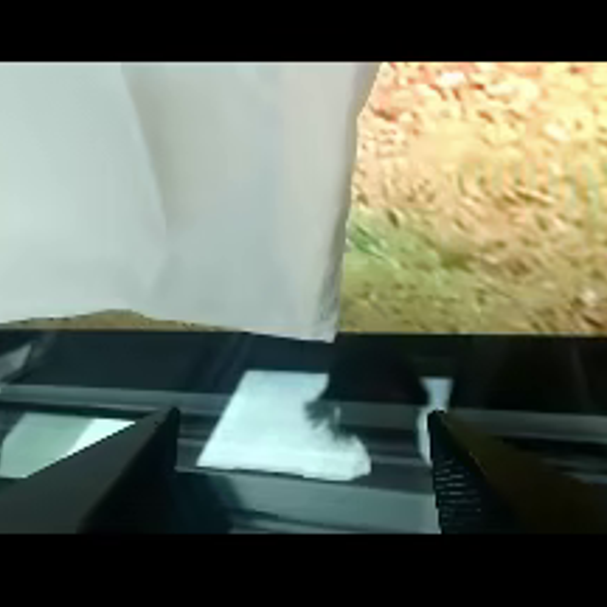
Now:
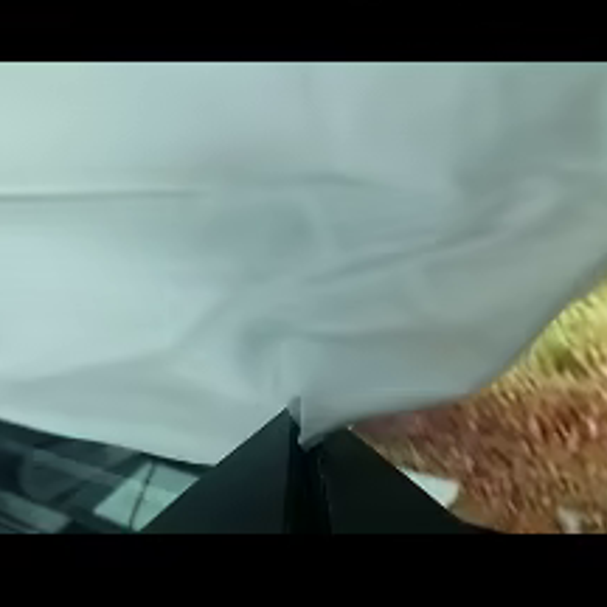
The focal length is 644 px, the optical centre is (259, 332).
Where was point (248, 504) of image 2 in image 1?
on the gripper
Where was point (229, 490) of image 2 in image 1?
on the gripper
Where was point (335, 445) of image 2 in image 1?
on the gripper
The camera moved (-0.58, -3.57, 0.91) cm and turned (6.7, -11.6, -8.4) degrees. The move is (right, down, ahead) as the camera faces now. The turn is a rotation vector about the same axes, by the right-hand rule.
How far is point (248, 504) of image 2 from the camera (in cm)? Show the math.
In image 1: it moves with the camera, so can't triangulate
Depth ≈ 11.0 cm
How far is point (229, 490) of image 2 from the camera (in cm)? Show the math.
In image 1: it moves with the camera, so can't triangulate
Depth ≈ 11.5 cm
